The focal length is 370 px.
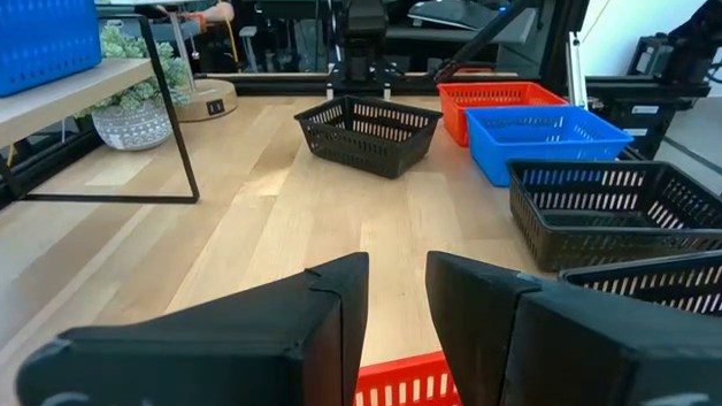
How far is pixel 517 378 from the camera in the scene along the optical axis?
2.35 inches

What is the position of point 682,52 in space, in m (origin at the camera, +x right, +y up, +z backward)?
(0.687, 0.322, -0.788)

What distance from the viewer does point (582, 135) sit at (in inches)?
20.22

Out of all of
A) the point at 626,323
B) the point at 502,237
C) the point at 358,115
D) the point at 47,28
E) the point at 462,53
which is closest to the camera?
the point at 626,323

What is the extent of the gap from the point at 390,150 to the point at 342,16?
32.5cm

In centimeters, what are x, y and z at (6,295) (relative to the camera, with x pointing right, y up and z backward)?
(-30.4, -7.9, -31.7)

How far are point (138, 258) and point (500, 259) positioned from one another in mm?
348

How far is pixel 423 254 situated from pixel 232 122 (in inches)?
19.27

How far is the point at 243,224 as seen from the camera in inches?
16.03

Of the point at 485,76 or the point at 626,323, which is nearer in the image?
the point at 626,323

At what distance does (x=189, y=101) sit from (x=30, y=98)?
1.523 ft

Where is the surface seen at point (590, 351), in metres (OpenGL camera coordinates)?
(0.027, -0.018, -0.044)

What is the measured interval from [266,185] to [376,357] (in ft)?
0.932

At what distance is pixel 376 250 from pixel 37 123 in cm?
27.4

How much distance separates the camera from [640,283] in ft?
0.890

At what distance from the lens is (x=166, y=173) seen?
0.514 m

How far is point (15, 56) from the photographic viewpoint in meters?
0.243

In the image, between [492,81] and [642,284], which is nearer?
[642,284]

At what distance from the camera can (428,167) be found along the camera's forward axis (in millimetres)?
518

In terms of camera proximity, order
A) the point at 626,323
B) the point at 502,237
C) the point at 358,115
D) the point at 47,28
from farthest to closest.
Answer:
the point at 358,115, the point at 502,237, the point at 47,28, the point at 626,323

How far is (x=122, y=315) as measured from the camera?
11.73 inches

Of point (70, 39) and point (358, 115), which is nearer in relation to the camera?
point (70, 39)

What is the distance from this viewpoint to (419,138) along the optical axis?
18.87 inches
